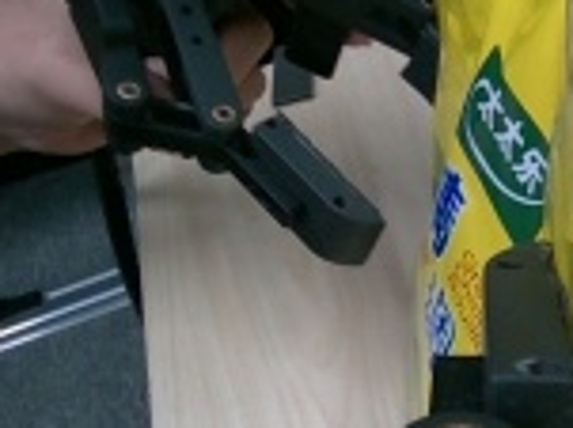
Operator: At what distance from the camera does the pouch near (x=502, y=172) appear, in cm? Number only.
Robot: 11.6
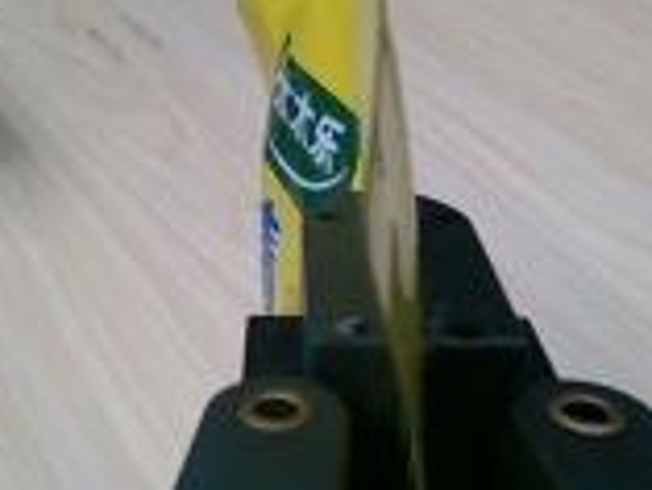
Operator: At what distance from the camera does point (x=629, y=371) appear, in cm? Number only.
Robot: 37.1
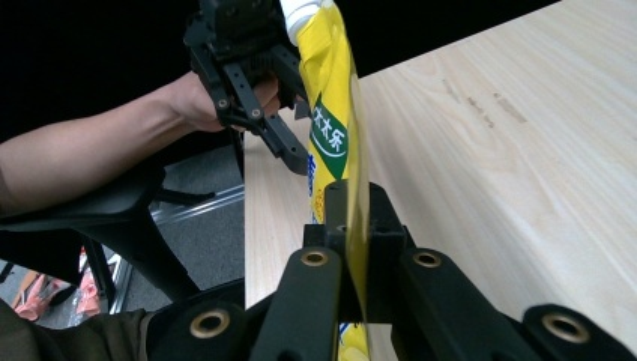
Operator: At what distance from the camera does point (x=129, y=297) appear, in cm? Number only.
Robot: 117.8
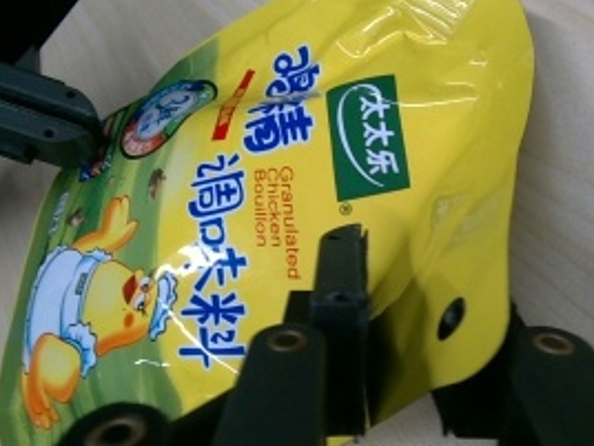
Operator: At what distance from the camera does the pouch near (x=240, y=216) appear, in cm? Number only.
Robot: 13.4
